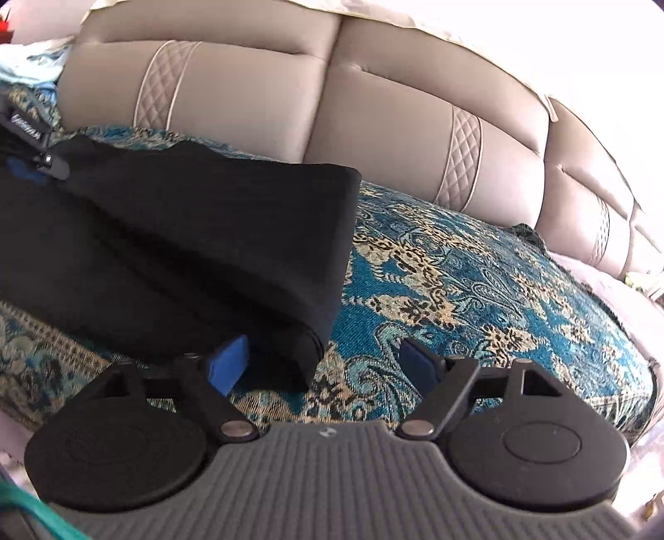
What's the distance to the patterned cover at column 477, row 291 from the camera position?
Roughly 275 millimetres.
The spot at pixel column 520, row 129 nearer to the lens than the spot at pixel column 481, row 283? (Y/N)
N.
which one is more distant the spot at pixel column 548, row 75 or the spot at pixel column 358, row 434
The spot at pixel column 548, row 75.
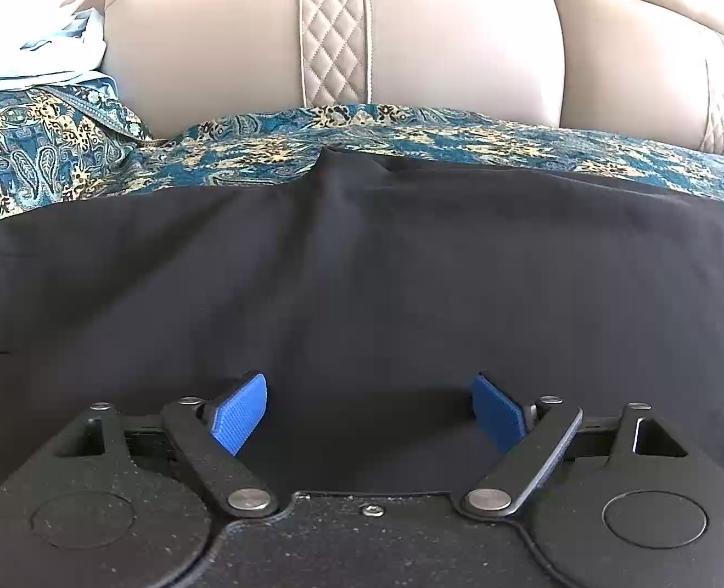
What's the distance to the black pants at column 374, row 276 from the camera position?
Roughly 197 millimetres.
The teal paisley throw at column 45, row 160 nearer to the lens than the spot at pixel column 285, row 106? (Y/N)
Y.
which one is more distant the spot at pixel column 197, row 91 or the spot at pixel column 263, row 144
The spot at pixel column 197, row 91.
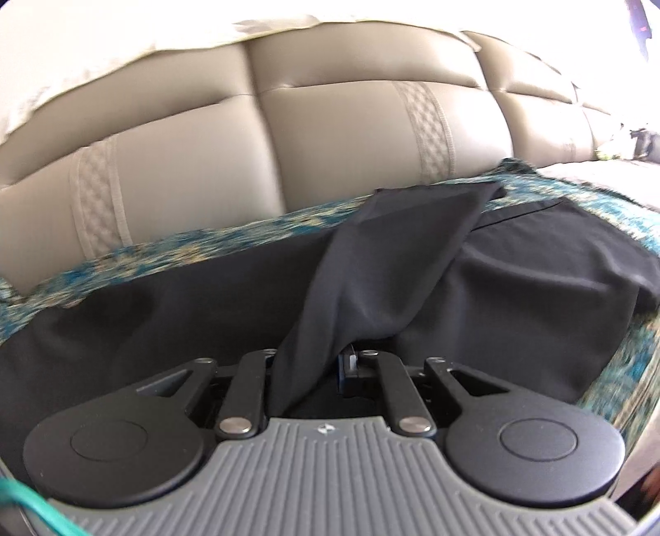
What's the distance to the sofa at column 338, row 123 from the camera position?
Roughly 542 millimetres.
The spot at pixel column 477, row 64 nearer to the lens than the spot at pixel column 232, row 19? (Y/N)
N.
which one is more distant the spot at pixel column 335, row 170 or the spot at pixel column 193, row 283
The spot at pixel column 335, row 170.
